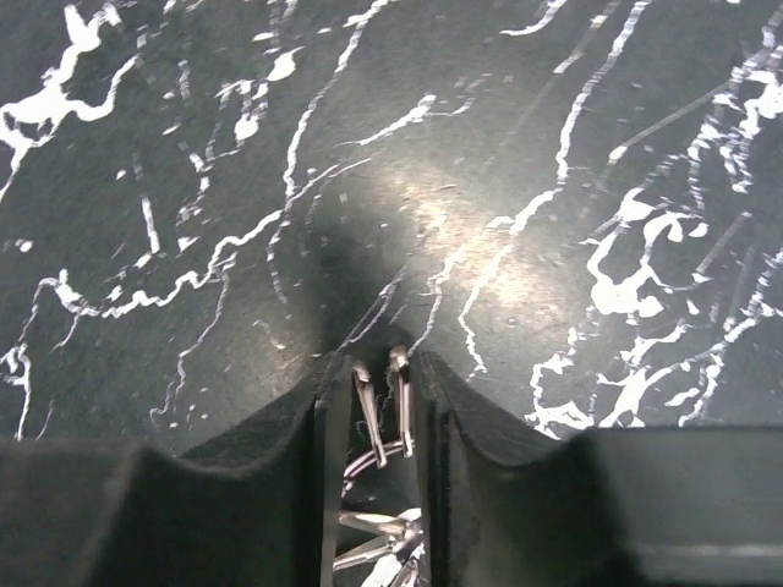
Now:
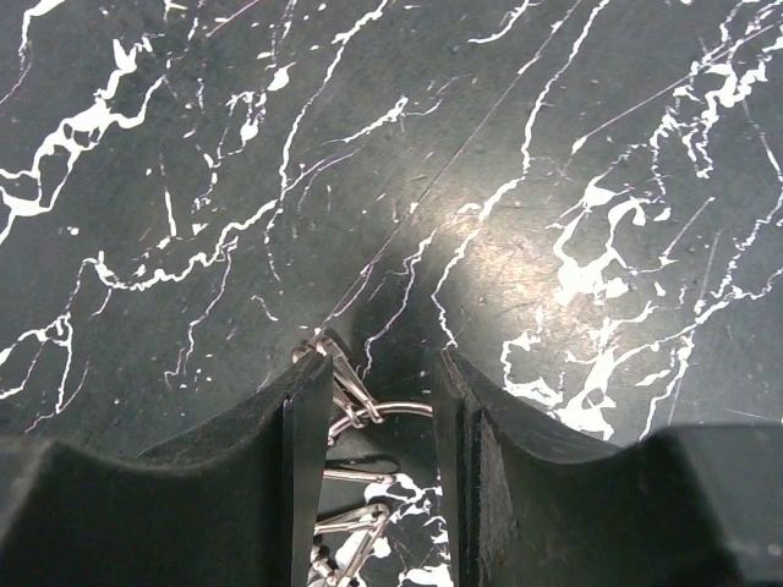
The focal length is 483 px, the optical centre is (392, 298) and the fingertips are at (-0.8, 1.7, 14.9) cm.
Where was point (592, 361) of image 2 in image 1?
[623, 382]
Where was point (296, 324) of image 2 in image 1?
[307, 352]
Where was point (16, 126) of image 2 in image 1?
out of view
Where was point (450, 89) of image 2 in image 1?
[481, 88]
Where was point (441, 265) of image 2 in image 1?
[469, 285]
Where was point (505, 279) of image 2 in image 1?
[537, 299]
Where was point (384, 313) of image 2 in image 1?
[407, 338]
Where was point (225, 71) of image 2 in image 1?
[214, 54]
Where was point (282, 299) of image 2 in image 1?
[289, 323]
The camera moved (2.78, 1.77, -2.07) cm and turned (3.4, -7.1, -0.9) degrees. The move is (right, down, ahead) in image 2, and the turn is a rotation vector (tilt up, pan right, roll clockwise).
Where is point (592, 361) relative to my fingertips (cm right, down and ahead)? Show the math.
In image 1: (623, 382)
Lens distortion: small
Corrected for the turn = (623, 382) rotated by (-3.4, 7.1, 0.9) degrees = (704, 424)
Shift in x = 704 - 592 = 112 px
Pixels from centre = 704 - 392 = 312 px
Depth = (focal length * move right - pixels from centre * move ahead) / shift = (483 * 2.78 - 312 * (-2.07)) / 112 = (1342.74 - (-645.84)) / 112 = 1988.58 / 112 = 17.8 cm
Right of the camera = (x - centre x) * depth / focal length = (592 - 392) * 17.8 / 483 = 7.4 cm
Down from the camera = (y - centre y) * depth / focal length = (361 - 298) * 17.8 / 483 = 2.3 cm
Offset = (right, down, depth) - fingertips = (7.4, 2.3, 17.8) - (-0.8, 1.7, 14.9) = (8.2, 0.6, 2.9) cm
Between the fingers? no
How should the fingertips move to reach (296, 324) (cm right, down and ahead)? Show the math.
In image 1: (307, 352)
Lens distortion: small
Corrected for the turn = (307, 352) rotated by (-3.4, 7.1, 0.9) degrees = (366, 379)
Shift in x = 366 - 296 = 70 px
Pixels from centre = 366 - 392 = -26 px
Depth = (focal length * move right - pixels from centre * move ahead) / shift = (483 * 2.78 - (-26) * (-2.07)) / 70 = (1342.74 - 53.82) / 70 = 1288.92 / 70 = 18.4 cm
Right of the camera = (x - centre x) * depth / focal length = (296 - 392) * 18.4 / 483 = -3.7 cm
Down from the camera = (y - centre y) * depth / focal length = (324 - 298) * 18.4 / 483 = 1.0 cm
Offset = (right, down, depth) - fingertips = (-3.7, 1.0, 18.4) - (-0.8, 1.7, 14.9) = (-2.9, -0.7, 3.5) cm
Between the fingers? no
